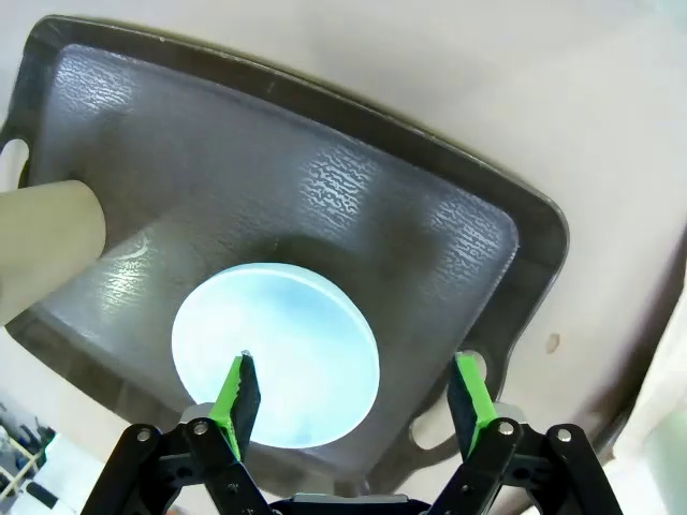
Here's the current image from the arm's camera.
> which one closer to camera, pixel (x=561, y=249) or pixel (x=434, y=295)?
pixel (x=561, y=249)
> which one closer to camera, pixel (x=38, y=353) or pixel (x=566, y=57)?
pixel (x=566, y=57)
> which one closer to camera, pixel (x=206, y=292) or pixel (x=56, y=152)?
pixel (x=206, y=292)
